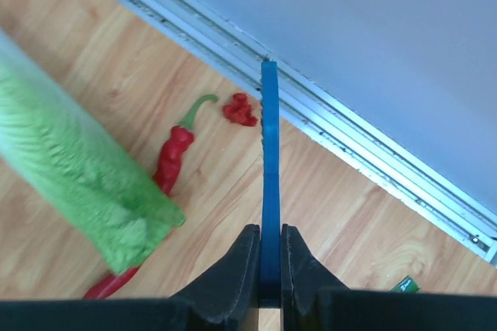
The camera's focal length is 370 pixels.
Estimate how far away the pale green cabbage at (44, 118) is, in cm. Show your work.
True span ≈ 7.8 cm
Endpoints: (4, 158), (69, 95)
Span in the image = √((69 - 4)² + (158 - 95)²) = 91 px
Distance = focal length × true span / span in the image = 370 × 7.8 / 91 = 31.7 cm
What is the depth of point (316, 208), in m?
0.409
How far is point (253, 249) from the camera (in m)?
0.119
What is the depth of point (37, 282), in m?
0.377
